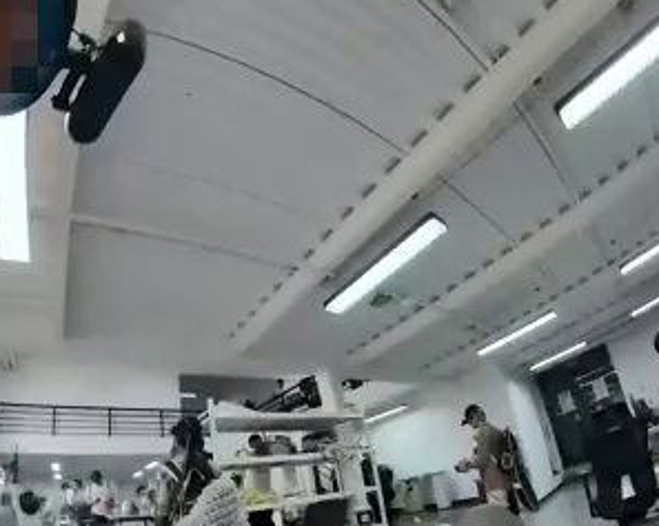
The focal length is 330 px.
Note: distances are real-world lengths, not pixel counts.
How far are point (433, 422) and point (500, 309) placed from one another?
2.023 metres

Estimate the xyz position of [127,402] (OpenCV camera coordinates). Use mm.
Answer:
(-3108, 2090, 4265)

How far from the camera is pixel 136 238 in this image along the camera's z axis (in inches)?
89.88

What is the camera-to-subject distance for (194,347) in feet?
12.256

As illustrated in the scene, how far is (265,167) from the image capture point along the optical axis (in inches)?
88.73

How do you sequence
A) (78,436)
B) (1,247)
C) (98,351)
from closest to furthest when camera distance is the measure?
(1,247) → (98,351) → (78,436)

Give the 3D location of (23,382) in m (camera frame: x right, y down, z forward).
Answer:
(-4.962, 1.675, 3.732)

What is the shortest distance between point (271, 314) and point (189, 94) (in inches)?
86.76

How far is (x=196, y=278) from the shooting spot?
9.382 ft

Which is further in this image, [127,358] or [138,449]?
[138,449]

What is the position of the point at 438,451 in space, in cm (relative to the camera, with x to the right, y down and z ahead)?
(190.3, 280.3, 494.7)

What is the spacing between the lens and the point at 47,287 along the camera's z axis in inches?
87.93

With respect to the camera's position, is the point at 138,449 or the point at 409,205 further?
the point at 138,449

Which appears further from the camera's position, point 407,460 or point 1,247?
point 407,460

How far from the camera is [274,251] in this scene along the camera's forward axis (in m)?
2.917

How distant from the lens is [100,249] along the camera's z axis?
2.221 metres

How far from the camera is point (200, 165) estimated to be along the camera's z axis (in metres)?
2.065

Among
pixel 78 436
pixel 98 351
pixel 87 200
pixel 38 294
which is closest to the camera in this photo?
pixel 87 200

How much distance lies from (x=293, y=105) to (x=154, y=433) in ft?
15.994

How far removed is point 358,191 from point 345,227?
294mm

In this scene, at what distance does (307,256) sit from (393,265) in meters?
0.752

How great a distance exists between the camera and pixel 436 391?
18.259 ft

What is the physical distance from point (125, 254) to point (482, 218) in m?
3.134
